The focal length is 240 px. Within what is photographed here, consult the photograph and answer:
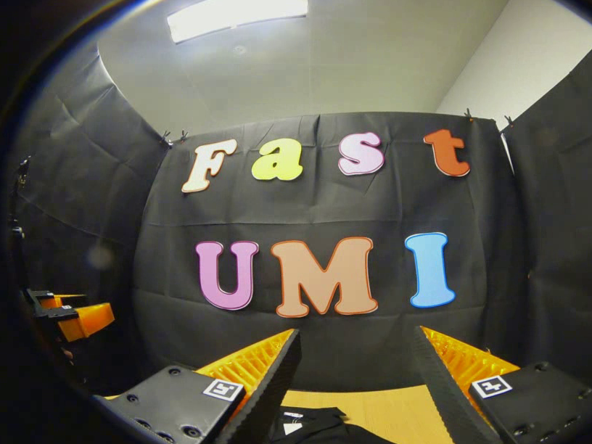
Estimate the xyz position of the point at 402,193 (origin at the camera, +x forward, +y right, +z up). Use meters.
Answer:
(0.804, 0.381, 0.127)

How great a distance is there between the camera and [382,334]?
65.8cm

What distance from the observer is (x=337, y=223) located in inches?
32.65

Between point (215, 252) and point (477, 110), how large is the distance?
1935 millimetres

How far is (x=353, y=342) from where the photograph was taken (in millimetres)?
671

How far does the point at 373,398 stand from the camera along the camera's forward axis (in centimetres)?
52.0

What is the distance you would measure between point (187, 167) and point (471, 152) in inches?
52.33

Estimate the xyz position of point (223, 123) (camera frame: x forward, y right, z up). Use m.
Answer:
(2.431, -0.873, 1.257)

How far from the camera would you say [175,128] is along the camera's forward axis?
241.7 cm

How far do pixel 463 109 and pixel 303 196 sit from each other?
166.7cm

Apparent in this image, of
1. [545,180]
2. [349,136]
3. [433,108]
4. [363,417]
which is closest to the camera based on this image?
[363,417]

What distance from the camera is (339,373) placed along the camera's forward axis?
63.8 cm

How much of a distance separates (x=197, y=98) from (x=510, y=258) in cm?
277.1

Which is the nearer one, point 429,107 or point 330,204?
point 330,204

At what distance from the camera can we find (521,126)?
614 millimetres

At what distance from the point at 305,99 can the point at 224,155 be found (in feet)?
4.79

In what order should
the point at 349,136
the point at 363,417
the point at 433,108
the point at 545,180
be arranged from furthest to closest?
the point at 433,108
the point at 349,136
the point at 545,180
the point at 363,417

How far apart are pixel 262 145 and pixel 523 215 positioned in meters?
1.19

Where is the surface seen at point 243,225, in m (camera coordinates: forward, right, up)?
(0.910, -0.204, -0.010)

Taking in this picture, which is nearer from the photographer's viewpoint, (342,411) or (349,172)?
(342,411)

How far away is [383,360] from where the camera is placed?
62.3 centimetres

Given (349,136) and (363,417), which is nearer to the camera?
(363,417)

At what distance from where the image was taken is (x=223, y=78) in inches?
69.40
